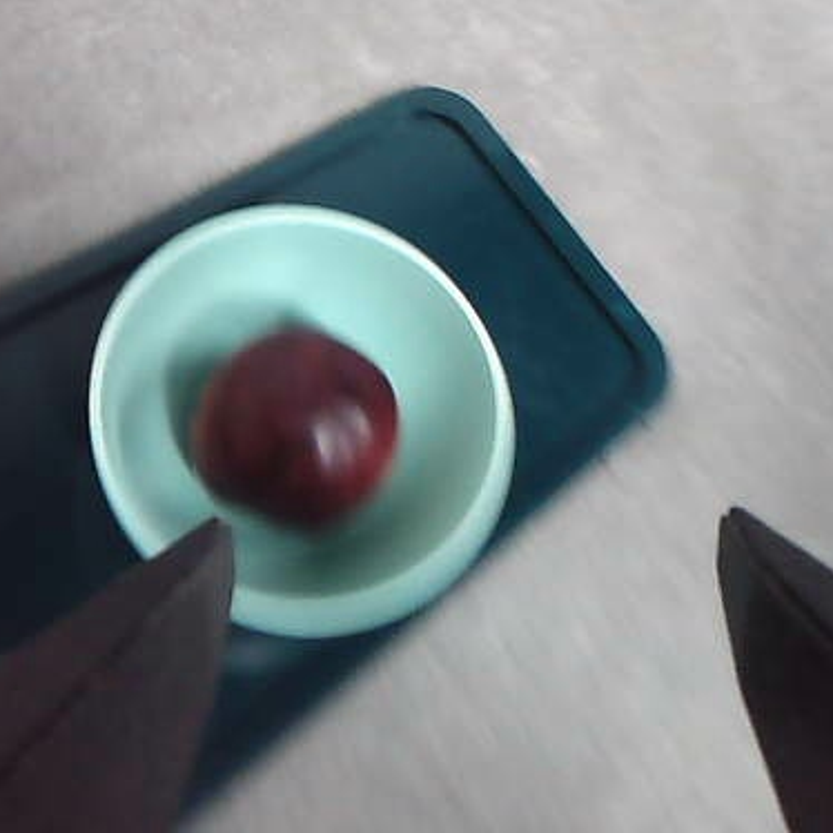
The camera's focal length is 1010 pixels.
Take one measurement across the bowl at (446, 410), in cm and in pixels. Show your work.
Physical size: about 12.8 cm
Edges: (121, 290), (483, 545)
Apparent size = sqrt((483 - 121)^2 + (545 - 290)^2) = 443 px
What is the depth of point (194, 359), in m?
0.328
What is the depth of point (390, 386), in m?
0.314
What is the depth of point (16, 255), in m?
0.336
